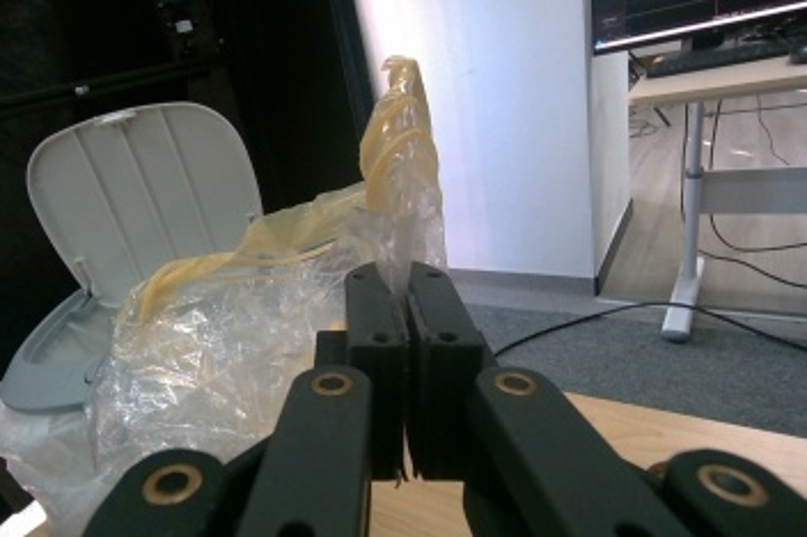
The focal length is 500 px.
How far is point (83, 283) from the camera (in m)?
0.402
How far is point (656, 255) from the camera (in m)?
1.851
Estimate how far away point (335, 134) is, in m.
1.494
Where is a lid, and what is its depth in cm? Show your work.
Position in the image: (143, 189)
Opposite edges: (49, 238), (242, 143)
Size in pixels = √((242 − 49)² + (238 − 143)²) = 215 px
Physical size ≈ 16.9 cm
Distance = focal length × physical size ÷ size in pixels = 500 × 16.9 ÷ 215 = 39.3 cm
